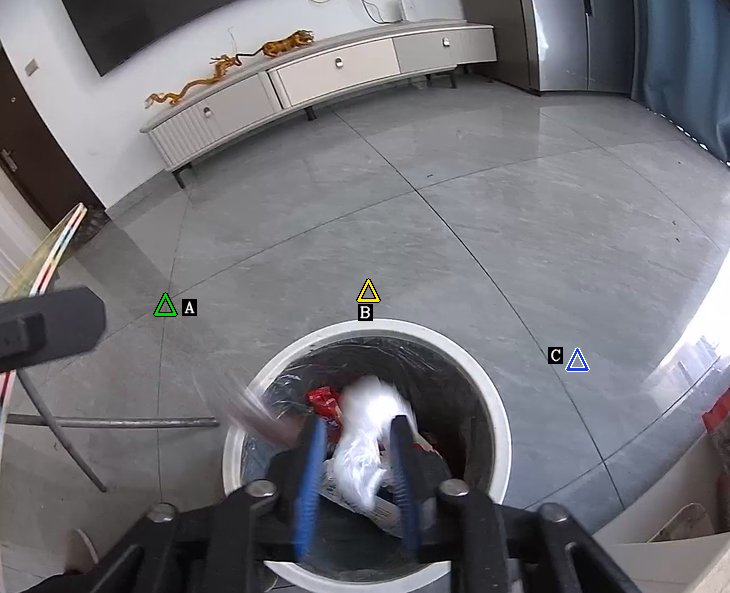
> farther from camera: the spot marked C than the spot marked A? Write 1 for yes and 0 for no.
0
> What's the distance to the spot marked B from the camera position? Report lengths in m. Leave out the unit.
0.716
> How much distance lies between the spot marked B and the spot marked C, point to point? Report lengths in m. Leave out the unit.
0.450
